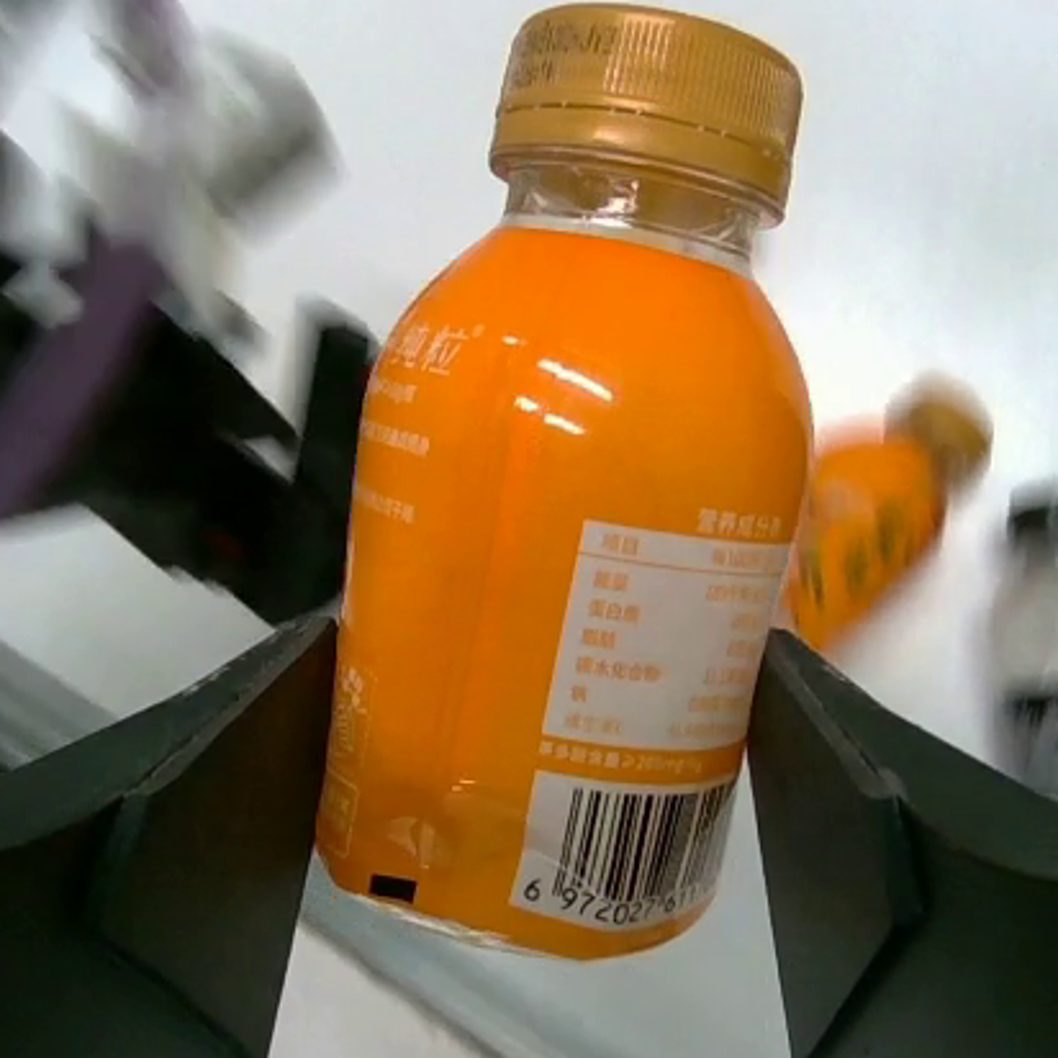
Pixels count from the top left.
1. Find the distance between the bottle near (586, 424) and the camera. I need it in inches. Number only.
4.1
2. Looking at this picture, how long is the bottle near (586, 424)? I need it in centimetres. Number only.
10.5
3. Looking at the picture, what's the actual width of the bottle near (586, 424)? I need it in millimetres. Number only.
52
